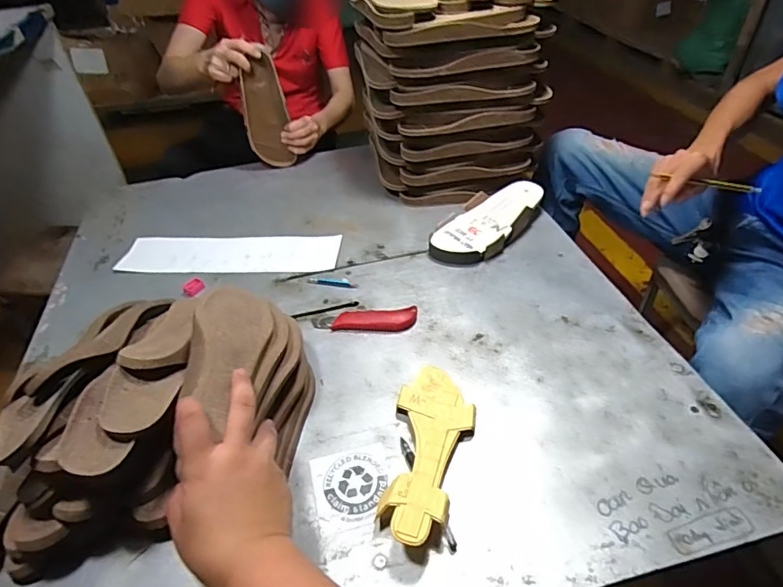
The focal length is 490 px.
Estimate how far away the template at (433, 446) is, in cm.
56.1
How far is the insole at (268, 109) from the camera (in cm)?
105.3
